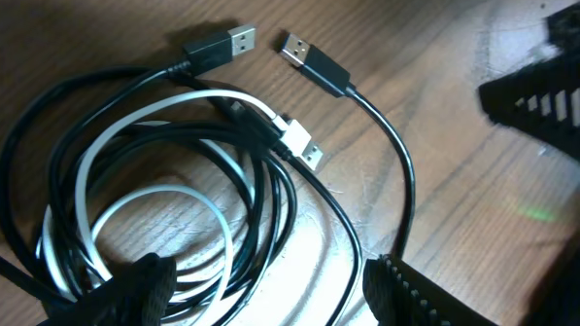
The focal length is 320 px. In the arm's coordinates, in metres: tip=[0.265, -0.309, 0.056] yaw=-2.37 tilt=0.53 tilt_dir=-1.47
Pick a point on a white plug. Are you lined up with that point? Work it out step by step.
White plug: pixel (292, 140)
Spot straight below the gripper: (229, 228)
Gap right in the image ≈ 0.032 m
Gap up in the image ≈ 0.041 m
Image right, in the arm's axes = (cos(yaw), sin(yaw)) = (cos(-2.37), sin(-2.37)) = (-0.717, -0.697)
Image up, in the arm's axes = (-sin(yaw), cos(yaw)) = (0.697, -0.717)
Move = gap right × image right + gap up × image up = 0.032 × (-0.717, -0.697) + 0.041 × (0.697, -0.717) = (0.006, -0.052) m
Target = tip + move = (0.265, -0.309) + (0.006, -0.052) = (0.271, -0.361) m
Distance to move = √(0.006² + (-0.052)²) = 0.052 m
Lined up (within 0.02 m)? 0.052 ≥ 0.02, so no
